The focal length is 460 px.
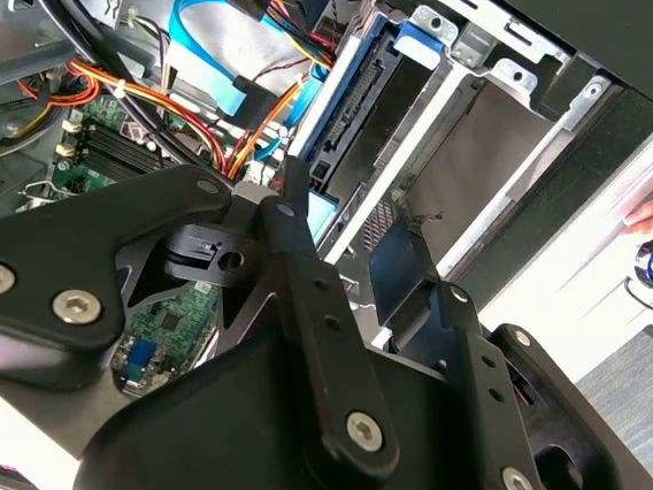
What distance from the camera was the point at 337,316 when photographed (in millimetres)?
84

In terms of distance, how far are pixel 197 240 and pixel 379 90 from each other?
0.108 meters

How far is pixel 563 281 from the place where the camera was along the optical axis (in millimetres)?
401

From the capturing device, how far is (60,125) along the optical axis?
0.336 meters

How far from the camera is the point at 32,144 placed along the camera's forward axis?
0.344 meters

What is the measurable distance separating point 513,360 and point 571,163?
0.292 ft

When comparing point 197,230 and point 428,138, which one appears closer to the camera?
point 197,230

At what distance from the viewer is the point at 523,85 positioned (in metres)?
0.166

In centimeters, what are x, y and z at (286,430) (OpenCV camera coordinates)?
(-0.6, 2.7, 6.6)

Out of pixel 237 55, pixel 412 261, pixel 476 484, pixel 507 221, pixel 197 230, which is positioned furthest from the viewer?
pixel 237 55

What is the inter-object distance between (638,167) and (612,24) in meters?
0.250

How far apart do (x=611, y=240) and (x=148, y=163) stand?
14.68 inches

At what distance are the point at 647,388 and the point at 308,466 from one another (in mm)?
2017

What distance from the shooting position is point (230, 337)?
0.341ft

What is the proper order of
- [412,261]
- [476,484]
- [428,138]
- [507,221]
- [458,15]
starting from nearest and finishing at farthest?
[476,484] < [412,261] < [458,15] < [507,221] < [428,138]

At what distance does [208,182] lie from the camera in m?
0.107

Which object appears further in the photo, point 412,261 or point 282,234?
point 412,261

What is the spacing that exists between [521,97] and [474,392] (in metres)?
0.133

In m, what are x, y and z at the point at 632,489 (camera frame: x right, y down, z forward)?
(0.055, 0.044, 0.084)

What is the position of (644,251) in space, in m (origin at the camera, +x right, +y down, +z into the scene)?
(0.248, 0.005, 0.361)

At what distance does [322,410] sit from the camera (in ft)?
0.211

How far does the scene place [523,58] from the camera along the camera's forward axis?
16.2 cm

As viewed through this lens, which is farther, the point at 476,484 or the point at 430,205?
the point at 430,205
